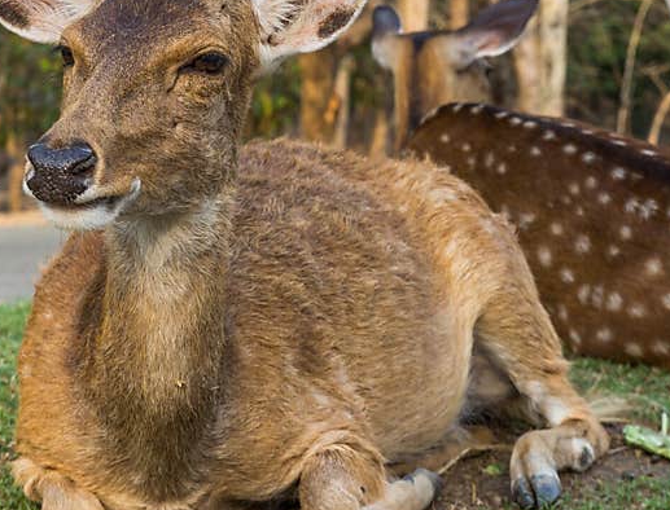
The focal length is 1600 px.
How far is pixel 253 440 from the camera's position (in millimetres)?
4054

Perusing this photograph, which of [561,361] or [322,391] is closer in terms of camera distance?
[322,391]

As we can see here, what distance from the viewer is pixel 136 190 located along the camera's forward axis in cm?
353

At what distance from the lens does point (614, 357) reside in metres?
6.42

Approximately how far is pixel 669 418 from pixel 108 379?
241cm

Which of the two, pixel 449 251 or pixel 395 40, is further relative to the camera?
pixel 395 40

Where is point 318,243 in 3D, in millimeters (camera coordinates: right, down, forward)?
(-51, -33, 4804)

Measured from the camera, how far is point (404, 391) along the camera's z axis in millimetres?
4714

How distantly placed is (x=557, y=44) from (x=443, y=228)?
978 centimetres

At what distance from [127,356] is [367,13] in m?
9.53

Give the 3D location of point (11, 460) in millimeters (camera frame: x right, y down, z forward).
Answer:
(-954, 605, 4709)

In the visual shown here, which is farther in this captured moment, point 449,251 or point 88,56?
point 449,251

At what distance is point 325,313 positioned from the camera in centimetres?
456

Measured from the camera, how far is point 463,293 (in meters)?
5.18

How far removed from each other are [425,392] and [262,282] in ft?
2.26

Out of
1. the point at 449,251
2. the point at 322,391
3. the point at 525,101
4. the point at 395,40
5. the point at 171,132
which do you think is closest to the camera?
the point at 171,132

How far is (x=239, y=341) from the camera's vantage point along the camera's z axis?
4.17 m

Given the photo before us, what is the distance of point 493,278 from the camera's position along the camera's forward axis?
5247mm

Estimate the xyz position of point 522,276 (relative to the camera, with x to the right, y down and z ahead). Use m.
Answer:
(0.63, 0.07, 5.37)

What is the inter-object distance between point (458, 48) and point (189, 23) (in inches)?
189

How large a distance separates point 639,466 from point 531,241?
1826 millimetres

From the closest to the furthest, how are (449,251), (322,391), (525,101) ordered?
1. (322,391)
2. (449,251)
3. (525,101)

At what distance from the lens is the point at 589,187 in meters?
6.56
